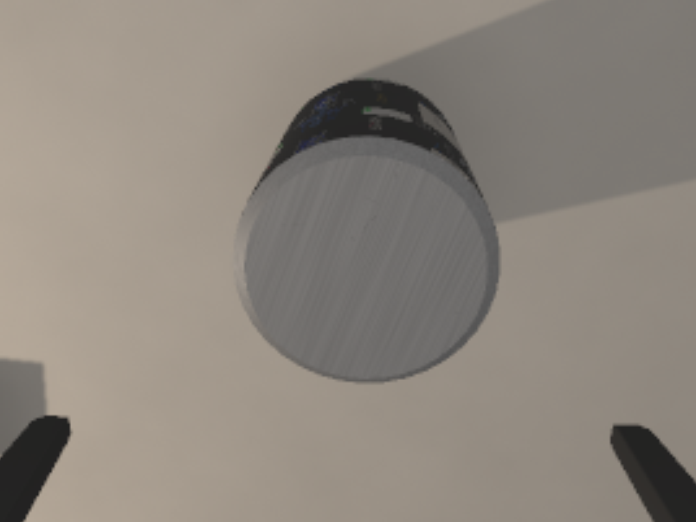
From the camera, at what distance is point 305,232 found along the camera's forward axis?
0.190 meters

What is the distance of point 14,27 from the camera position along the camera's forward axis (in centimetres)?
27.8

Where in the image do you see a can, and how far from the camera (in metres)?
(367,237), 0.190 metres

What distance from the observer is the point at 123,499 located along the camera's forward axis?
1.210 ft

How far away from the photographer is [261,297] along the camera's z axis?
19.8cm

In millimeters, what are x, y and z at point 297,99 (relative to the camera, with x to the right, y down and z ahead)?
(-21, -65, 286)

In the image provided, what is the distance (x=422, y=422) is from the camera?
1.125 ft

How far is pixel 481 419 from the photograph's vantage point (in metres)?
0.341

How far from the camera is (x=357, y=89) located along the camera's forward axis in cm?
25.4

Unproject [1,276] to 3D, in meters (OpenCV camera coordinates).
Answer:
(-0.159, 0.007, 0.321)

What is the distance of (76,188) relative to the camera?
30.4 centimetres
